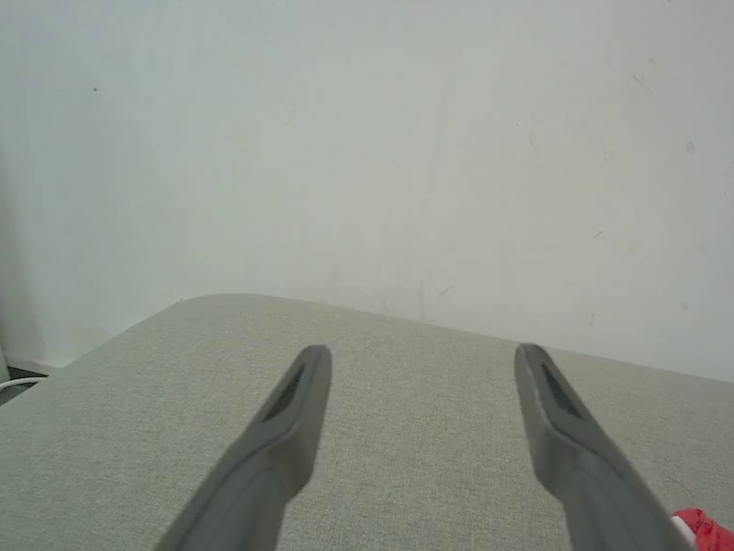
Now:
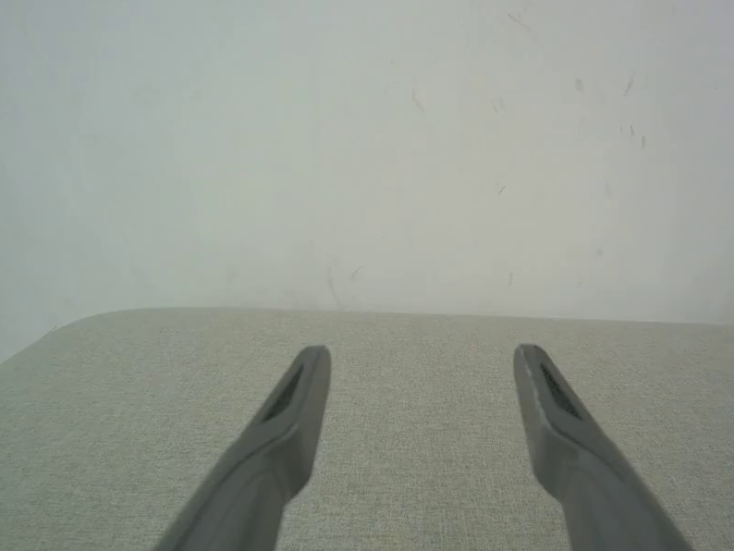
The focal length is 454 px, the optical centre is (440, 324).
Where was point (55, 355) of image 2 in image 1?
[194, 327]
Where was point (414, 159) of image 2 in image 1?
[521, 196]
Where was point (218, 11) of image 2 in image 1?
[370, 47]
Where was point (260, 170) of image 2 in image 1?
[379, 189]
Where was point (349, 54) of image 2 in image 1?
[479, 96]
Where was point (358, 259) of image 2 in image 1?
[451, 280]
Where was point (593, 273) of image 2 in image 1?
[676, 326]
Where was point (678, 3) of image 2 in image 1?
out of view
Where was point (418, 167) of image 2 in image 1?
[523, 204]
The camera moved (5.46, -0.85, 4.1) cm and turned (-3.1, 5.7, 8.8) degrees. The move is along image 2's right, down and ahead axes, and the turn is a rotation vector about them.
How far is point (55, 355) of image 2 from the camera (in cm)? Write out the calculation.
In image 1: (194, 327)
Lens distortion: too large to triangulate
Estimated depth ~ 42.8 cm
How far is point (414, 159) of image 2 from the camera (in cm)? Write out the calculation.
In image 1: (521, 196)
Lens distortion: small
Corrected for the turn = (521, 196) rotated by (3.1, -5.7, -8.8) degrees = (454, 163)
Parallax in x = 454 - 414 = 40 px
Pixels from centre = 454 - 440 = 14 px
Depth = (focal length * move right - pixels from centre * move ahead) / parallax = (454 * 5.46 - 14 * 4.1) / 40 = (2478.84 - 57.4) / 40 = 2421.44 / 40 = 60.5 cm
